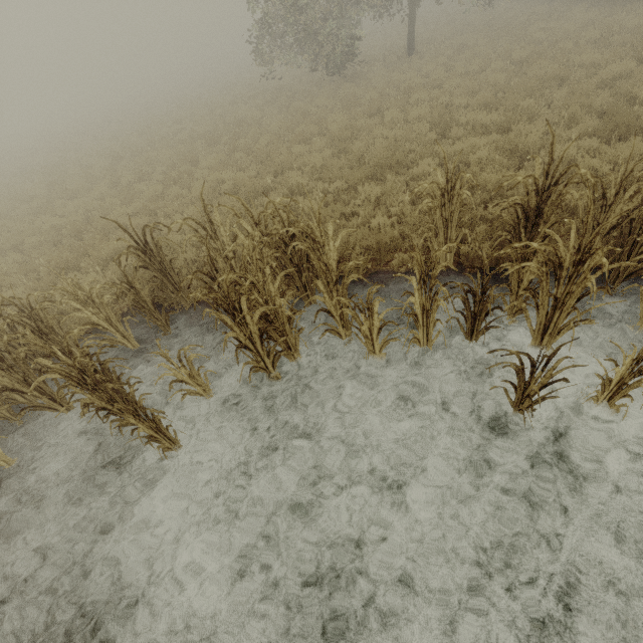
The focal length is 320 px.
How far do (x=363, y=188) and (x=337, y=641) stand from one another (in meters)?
7.29

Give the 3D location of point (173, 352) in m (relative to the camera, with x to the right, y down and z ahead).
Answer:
(-2.60, 0.54, 5.65)

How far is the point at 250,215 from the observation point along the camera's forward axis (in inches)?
179

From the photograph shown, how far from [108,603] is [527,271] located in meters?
5.74

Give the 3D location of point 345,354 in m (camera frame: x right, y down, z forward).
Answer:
(0.35, 0.49, 4.78)

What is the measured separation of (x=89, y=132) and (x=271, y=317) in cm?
3439

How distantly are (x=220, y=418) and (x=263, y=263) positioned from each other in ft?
7.65

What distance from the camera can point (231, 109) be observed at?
18.8m

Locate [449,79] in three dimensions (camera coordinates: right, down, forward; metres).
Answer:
(4.39, -8.27, 11.01)

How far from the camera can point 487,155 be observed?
6.79 metres

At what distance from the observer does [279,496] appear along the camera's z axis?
3.65 m

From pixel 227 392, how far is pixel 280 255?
7.13 ft

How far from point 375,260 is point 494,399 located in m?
3.11

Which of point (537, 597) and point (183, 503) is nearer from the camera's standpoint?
point (537, 597)

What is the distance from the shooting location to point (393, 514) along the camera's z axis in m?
3.29

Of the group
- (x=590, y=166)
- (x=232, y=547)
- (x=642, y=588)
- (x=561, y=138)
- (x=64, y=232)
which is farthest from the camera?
(x=64, y=232)

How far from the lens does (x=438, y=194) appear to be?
4.78 metres

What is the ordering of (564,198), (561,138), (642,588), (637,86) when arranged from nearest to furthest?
(642,588)
(564,198)
(561,138)
(637,86)

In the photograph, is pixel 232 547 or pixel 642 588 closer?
pixel 642 588

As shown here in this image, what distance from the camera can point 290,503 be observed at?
3586 millimetres

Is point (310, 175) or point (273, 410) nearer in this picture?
point (273, 410)
